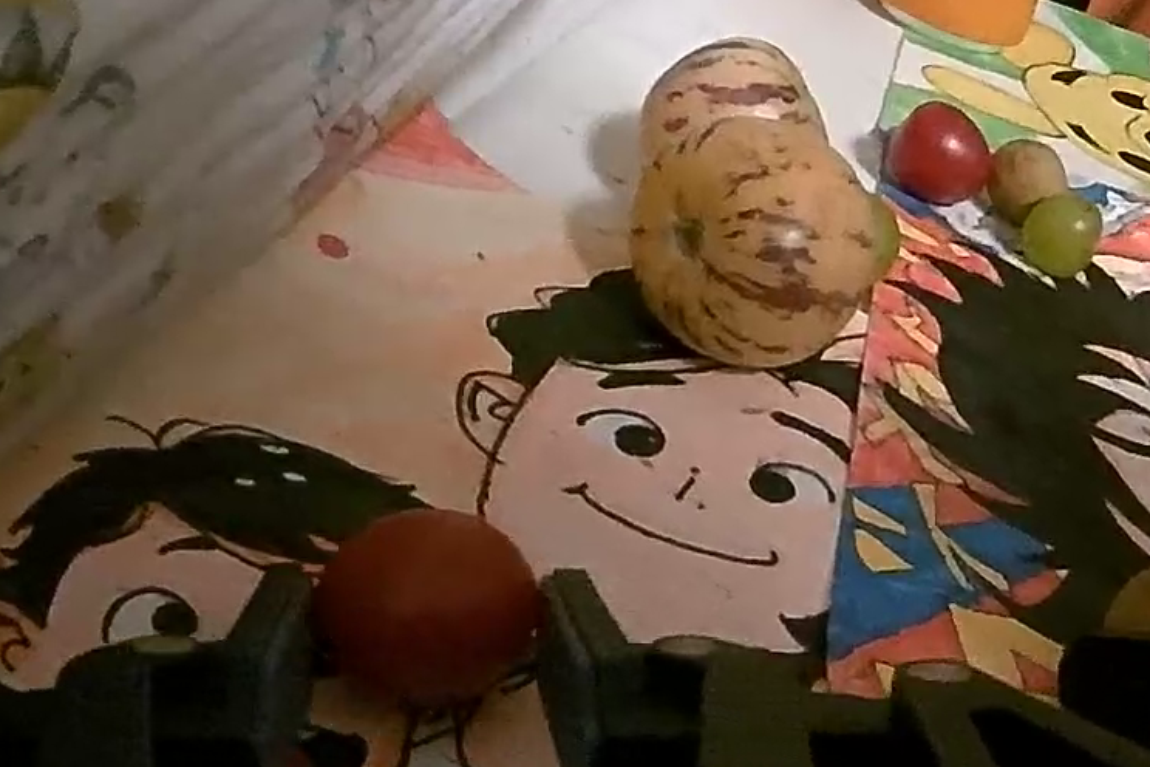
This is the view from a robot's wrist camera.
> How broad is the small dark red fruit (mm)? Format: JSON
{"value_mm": 32}
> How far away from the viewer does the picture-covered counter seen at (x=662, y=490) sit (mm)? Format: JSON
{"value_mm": 214}
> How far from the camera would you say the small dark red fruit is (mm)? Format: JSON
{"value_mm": 154}
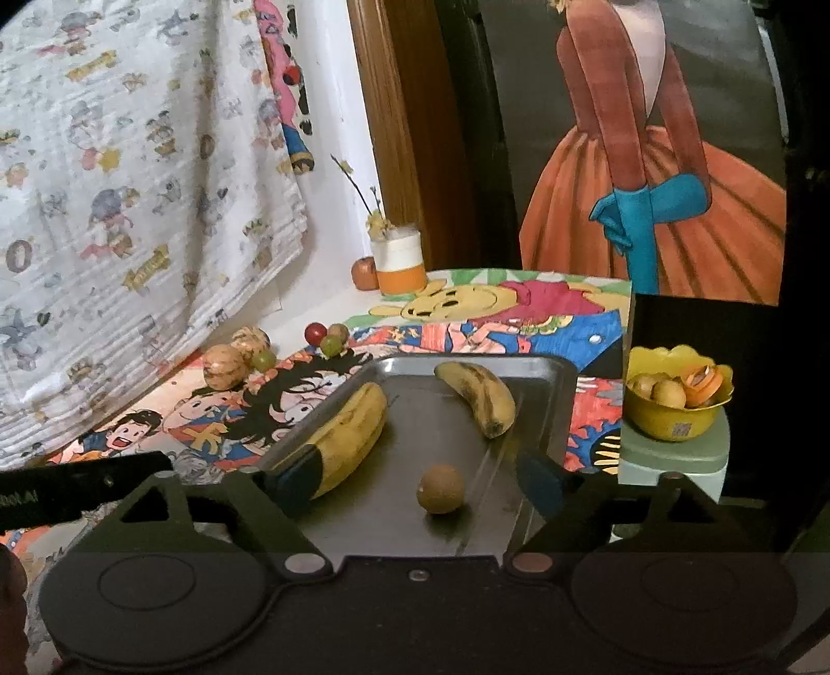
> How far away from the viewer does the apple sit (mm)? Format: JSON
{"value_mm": 681}
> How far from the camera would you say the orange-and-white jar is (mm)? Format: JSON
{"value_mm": 603}
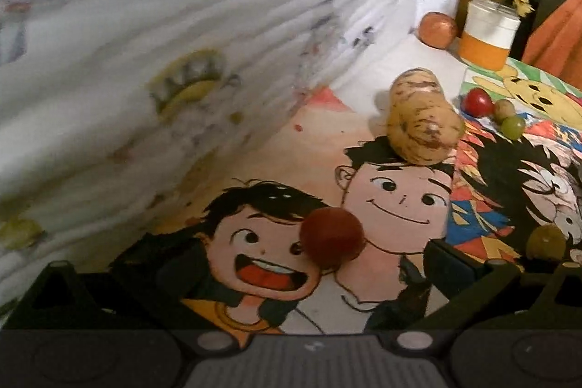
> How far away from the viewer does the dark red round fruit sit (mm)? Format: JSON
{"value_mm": 159}
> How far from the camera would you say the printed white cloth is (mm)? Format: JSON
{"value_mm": 95}
